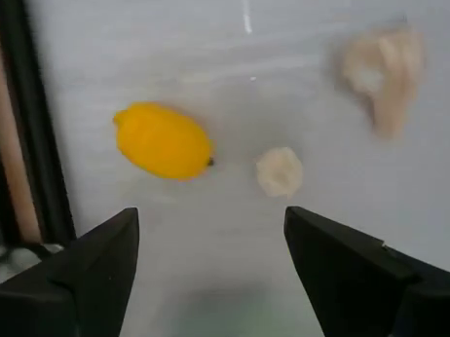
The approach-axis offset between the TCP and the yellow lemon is 11 cm.
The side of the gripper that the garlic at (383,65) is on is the right.
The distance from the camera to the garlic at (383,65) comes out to 18 cm.
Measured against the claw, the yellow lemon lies left.
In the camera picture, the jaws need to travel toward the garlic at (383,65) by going up.
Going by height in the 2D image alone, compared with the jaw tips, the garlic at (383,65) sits higher.
